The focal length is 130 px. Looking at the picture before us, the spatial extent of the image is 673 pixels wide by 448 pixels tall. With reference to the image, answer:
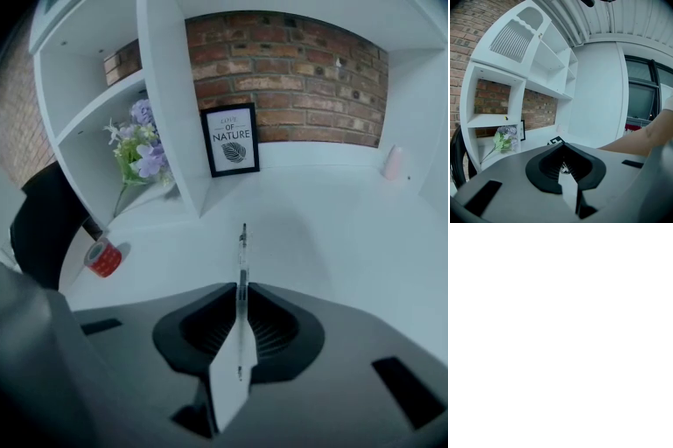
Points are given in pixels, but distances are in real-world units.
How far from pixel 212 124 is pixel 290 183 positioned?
27.6cm

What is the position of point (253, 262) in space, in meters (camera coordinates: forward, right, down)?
(0.169, 0.038, 0.052)

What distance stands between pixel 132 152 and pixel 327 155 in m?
0.529

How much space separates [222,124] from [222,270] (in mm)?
374

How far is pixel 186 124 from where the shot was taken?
0.731ft

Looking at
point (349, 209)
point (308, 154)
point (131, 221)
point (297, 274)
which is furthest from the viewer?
point (308, 154)

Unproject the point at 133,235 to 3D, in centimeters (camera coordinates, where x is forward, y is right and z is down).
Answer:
(26.3, -19.5, 2.6)

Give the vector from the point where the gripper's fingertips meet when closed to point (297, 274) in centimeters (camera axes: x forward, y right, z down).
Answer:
(3.4, 7.8, 1.4)

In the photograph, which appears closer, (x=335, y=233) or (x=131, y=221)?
(x=335, y=233)

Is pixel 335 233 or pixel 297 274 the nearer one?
pixel 297 274

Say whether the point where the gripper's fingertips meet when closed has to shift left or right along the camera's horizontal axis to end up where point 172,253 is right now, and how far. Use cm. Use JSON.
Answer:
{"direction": "left", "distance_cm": 9.4}

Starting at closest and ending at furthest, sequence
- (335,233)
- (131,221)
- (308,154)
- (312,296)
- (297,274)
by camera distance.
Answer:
(312,296) < (297,274) < (335,233) < (131,221) < (308,154)

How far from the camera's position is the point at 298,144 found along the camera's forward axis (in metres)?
0.334

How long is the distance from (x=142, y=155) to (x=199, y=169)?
0.460ft

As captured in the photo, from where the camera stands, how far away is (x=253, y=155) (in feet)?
1.177

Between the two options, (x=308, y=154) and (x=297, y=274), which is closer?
(x=297, y=274)

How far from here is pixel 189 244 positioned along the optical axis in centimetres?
21.7

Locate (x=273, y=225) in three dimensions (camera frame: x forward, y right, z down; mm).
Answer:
(210, 82, 2)

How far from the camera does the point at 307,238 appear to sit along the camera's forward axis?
17.5cm

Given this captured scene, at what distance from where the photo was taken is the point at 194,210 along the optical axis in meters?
0.249

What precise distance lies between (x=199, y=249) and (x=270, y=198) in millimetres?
180

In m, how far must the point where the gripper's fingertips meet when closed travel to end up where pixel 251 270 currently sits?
0.060

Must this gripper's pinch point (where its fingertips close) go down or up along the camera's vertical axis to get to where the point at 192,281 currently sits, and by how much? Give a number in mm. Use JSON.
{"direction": "down", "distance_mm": 25}

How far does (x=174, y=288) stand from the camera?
165 millimetres

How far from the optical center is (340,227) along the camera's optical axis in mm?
172

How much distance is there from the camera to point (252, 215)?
239mm

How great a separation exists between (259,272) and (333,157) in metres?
0.471
